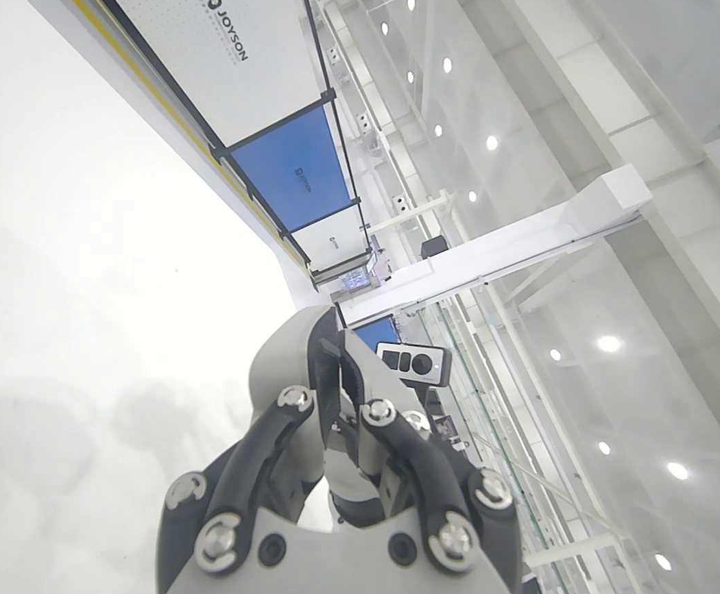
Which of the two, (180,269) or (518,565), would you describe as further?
(180,269)

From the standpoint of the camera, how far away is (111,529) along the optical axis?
0.149 metres

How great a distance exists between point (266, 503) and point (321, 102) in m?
2.128

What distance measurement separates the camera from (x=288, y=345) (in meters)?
0.104

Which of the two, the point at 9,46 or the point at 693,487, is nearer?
the point at 9,46

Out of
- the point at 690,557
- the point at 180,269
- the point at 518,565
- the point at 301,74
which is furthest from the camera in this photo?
the point at 690,557

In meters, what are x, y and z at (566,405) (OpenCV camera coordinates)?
(2.753, 1.488, 4.284)

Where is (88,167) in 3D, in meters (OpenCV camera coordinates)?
(-0.224, -0.105, 0.240)

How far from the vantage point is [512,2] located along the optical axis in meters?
3.302

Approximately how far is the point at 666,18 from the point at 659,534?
4.870 metres

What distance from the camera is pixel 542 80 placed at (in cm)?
338.4

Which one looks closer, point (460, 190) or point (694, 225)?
point (694, 225)

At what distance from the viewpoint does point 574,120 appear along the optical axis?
324.6 centimetres

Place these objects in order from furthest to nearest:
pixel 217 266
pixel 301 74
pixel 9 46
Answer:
pixel 301 74 → pixel 217 266 → pixel 9 46

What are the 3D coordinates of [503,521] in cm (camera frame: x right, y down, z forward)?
(3.0, 4.8, 6.4)

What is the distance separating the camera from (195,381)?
10.65 inches

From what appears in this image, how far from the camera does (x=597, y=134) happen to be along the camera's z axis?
3002 millimetres

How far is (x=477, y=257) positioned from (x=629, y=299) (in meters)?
1.455

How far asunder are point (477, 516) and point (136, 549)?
20.7cm

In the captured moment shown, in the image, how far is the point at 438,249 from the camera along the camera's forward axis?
12.726 ft

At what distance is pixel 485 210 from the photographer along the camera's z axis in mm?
4446

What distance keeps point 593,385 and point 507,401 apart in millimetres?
1383

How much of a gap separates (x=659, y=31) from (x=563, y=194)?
123.4 cm
